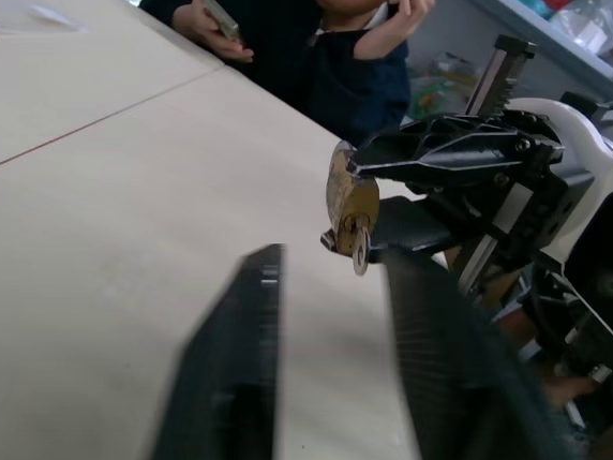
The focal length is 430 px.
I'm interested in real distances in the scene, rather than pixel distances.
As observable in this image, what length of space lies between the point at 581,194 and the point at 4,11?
461 mm

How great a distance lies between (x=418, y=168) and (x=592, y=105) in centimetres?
13.4

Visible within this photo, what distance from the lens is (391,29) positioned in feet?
1.986

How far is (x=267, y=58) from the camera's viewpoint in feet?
2.142

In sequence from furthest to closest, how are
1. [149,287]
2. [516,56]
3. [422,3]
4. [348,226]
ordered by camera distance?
[422,3] > [149,287] > [516,56] > [348,226]

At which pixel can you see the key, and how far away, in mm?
(360, 252), 114 mm

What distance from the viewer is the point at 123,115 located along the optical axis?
347mm

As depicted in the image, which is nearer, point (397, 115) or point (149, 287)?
point (149, 287)

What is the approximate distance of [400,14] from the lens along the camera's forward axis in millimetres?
592

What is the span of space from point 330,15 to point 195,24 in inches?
7.87

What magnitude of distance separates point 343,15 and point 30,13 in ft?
1.341

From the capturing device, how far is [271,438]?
2.51 inches

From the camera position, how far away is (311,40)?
64.5cm

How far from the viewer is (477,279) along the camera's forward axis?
170 mm

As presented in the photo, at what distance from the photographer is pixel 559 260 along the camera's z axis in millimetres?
153

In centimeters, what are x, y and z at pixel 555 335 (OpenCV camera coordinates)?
(12.4, 5.2, 21.3)

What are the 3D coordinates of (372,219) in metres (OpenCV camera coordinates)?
(0.017, -0.003, 0.110)

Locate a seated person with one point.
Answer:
[316,39]

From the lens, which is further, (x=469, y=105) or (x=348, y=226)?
(x=469, y=105)
